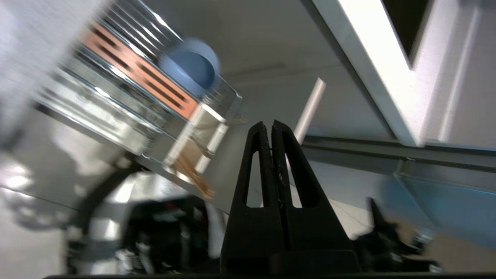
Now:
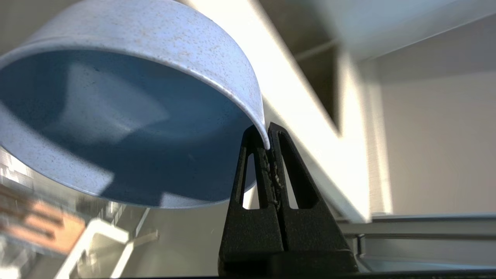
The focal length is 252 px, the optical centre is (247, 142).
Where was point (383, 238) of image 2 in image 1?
[430, 163]
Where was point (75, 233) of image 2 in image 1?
[192, 106]
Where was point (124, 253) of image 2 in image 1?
[219, 129]
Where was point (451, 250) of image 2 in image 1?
[493, 180]
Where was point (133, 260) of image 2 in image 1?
[224, 135]
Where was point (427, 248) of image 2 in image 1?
[470, 176]
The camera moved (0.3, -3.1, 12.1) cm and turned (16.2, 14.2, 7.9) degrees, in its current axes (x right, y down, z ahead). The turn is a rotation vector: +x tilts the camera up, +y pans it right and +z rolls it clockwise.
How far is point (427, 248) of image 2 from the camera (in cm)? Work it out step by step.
Same point in image 1: (470, 176)
Lens distortion: small
With the camera's turn undone = (470, 176) rotated by (-16.2, -14.2, -7.9) degrees = (393, 216)
Disparity in x = 393 - 427 = -34 px
Pixels from centre = 393 - 247 = 146 px
Depth = (focal length × move right - pixels from centre × move ahead) / disparity = (252 × 0.3 - 146 × 12.1) / (-34) = (75.6 - 1766.6) / (-34) = -1691 / (-34) = 49.7 cm
